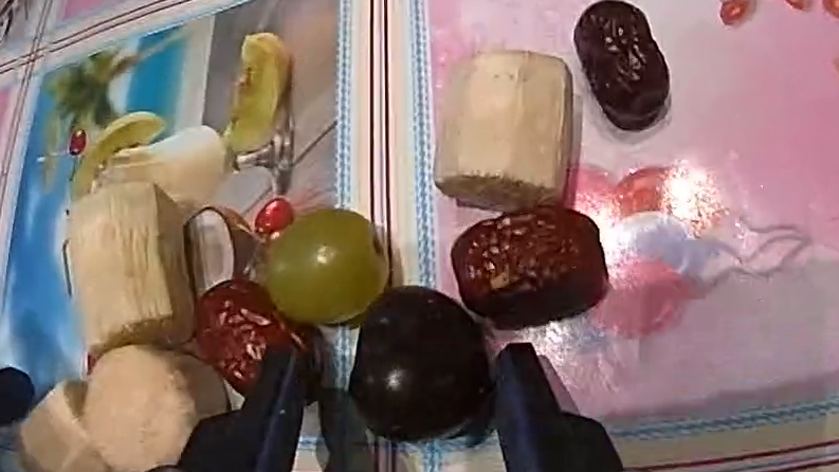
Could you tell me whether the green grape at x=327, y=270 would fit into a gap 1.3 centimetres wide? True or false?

false

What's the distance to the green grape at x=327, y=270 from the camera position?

The depth is 128 millimetres.

